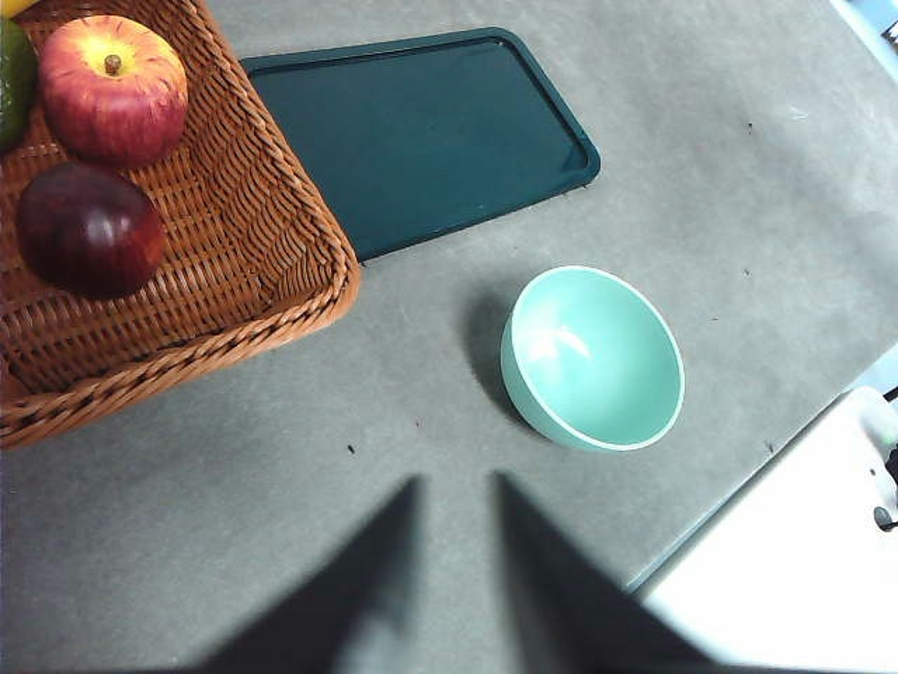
1. In this photo, with respect to the wicker basket seen at [267, 226], does the plum appear left or right?
Left.
2. In which vertical direction within the image would the gripper move away from the plum?
Down.
3. Would the gripper's fingertips pass the wicker basket seen at [267, 226] on a forward move of 30 cm? Yes or no?
Yes.
4. Would the fingertips end up beyond the plum if the gripper moved forward exactly 10 cm? Yes or no?
No.
